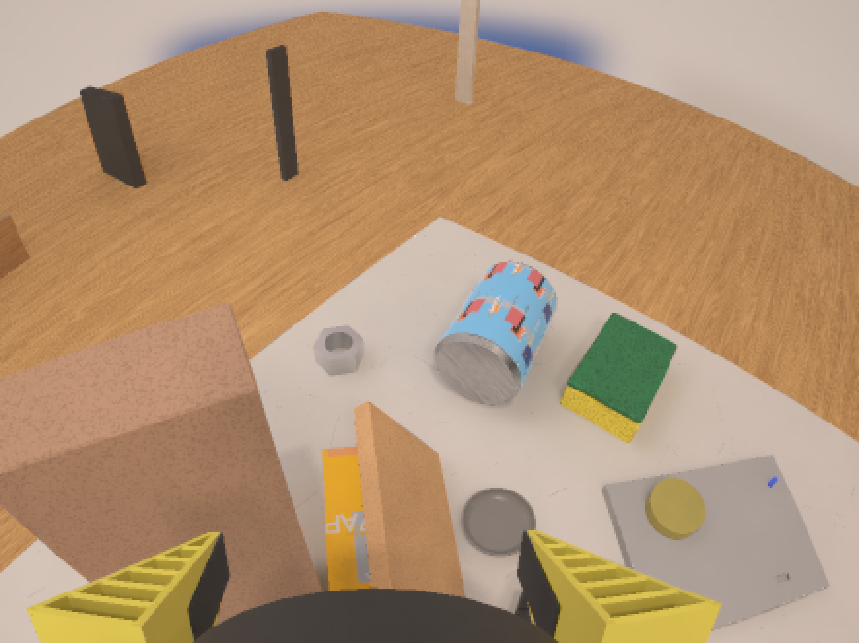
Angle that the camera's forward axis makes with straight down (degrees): 46 deg
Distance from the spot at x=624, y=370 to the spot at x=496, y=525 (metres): 0.17 meters
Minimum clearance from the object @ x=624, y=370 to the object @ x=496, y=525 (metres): 0.10 meters
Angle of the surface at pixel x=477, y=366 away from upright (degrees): 0 deg
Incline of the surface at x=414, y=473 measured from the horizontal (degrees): 55 deg
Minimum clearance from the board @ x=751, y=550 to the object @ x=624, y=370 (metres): 0.04 meters
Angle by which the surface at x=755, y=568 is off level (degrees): 0 deg
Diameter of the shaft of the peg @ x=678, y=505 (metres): 0.05 meters
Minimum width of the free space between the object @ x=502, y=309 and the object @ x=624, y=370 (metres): 0.03 meters
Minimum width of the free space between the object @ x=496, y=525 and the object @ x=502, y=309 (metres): 0.07 meters
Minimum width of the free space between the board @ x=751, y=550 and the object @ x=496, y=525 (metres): 0.06 meters
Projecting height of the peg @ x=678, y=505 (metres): 0.01 meters
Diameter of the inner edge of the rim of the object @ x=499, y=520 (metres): 0.05 meters
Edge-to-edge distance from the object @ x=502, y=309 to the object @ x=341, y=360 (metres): 0.07 meters
